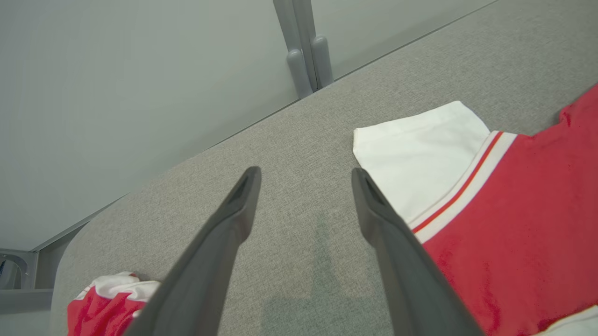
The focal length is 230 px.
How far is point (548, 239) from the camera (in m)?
0.165
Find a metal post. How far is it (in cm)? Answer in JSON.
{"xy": [304, 46], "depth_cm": 53.7}
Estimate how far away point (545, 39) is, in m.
0.265
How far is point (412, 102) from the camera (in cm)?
26.0
